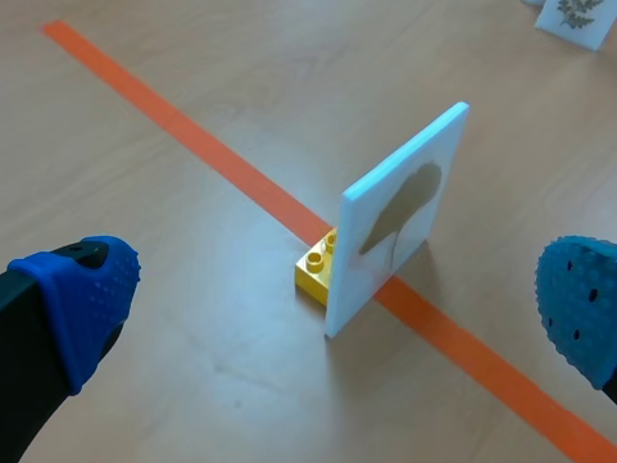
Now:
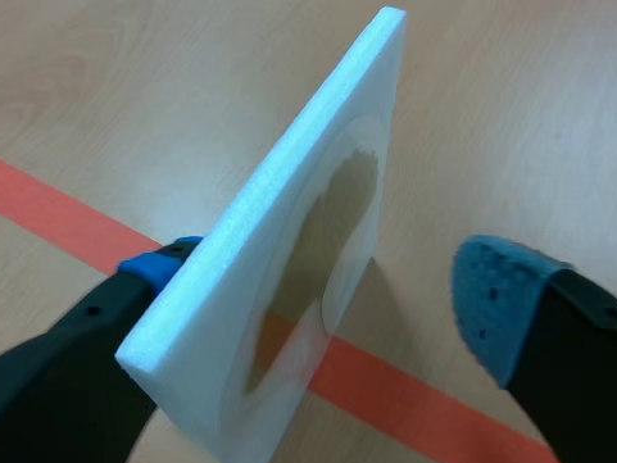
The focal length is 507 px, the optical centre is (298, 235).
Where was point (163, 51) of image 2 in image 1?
[320, 93]
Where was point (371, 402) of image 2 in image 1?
[410, 314]
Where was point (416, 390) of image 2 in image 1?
[438, 314]
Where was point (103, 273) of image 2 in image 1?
[267, 212]
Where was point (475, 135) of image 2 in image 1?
[510, 186]
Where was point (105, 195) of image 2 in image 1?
[273, 170]
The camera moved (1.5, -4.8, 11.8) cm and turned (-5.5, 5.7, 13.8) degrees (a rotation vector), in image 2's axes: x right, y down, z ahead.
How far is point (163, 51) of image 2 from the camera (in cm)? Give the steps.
Match in image 1: (320, 93)
Lens distortion: small
With the camera's turn undone = (320, 93) rotated by (5.5, -5.7, -13.8) degrees = (228, 44)
Shift in x = 228 - 163 = 65 px
Pixels from centre = 228 - 298 = -70 px
Depth = (focal length * move right - pixels from centre * move ahead) / shift = (507 * 1.5 - (-70) * 11.8) / 65 = (760.5 - (-826)) / 65 = 1586.5 / 65 = 24.4 cm
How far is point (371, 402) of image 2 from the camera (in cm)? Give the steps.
Match in image 1: (410, 314)
Lens distortion: small
With the camera's turn undone = (410, 314) rotated by (5.5, -5.7, -13.8) degrees = (367, 242)
Shift in y = 242 - 402 = -160 px
Pixels from centre = 242 - 235 = 7 px
Depth = (focal length * move down - pixels from centre * move ahead) / shift = (507 * (-4.8) - 7 * 11.8) / (-160) = (-2433.6 - 82.6) / (-160) = -2516.2 / (-160) = 15.7 cm
